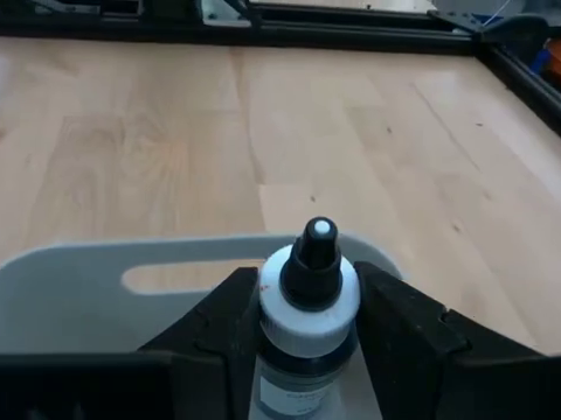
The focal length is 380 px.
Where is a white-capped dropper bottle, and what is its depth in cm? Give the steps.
Location: (310, 298)
Edge pixels: (261, 316), (354, 320)
Apparent size = sqrt((354 - 261)^2 + (320 - 316)^2) = 93 px
Physical size: about 2.2 cm
Distance from the camera = focal length * physical size / apparent size = 380 * 2.2 / 93 = 9.0 cm
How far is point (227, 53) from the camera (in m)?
0.384
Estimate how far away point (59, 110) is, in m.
0.293
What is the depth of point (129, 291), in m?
0.143
